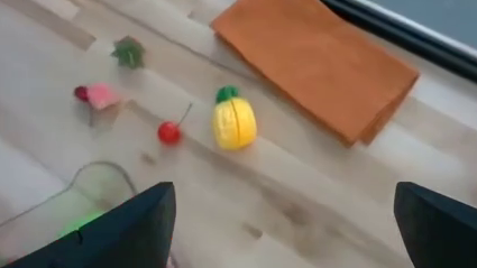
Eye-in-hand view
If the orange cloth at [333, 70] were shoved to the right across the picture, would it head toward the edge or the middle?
the edge
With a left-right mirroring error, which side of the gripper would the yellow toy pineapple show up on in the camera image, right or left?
right
